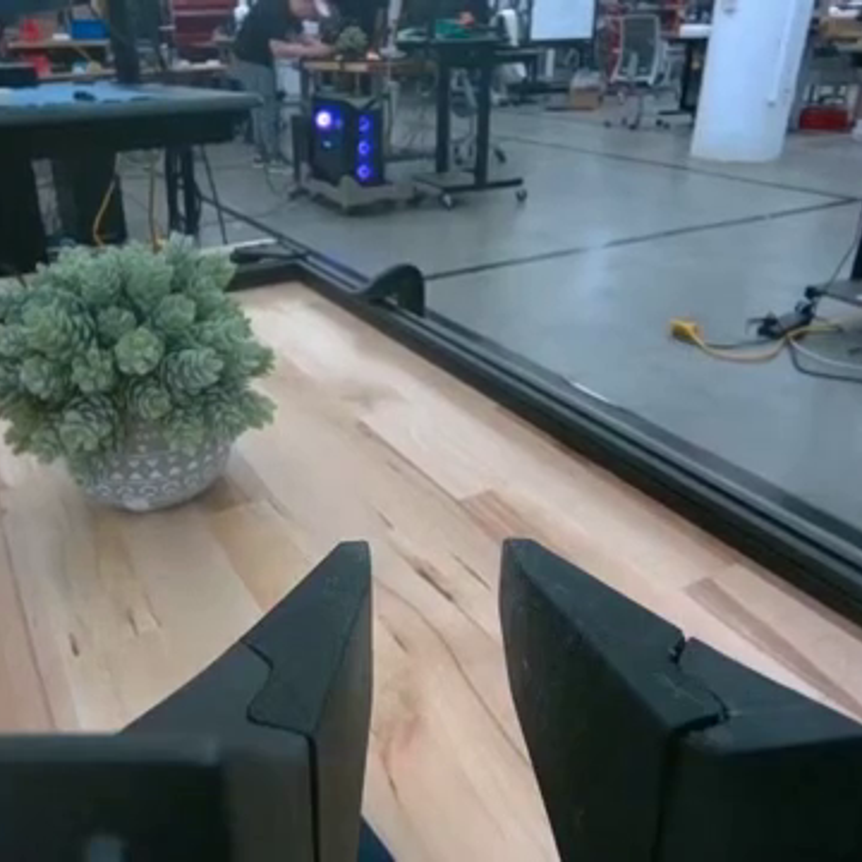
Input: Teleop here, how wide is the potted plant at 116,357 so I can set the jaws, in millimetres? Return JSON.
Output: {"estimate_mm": 129}
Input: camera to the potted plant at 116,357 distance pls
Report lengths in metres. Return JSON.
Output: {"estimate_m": 0.354}
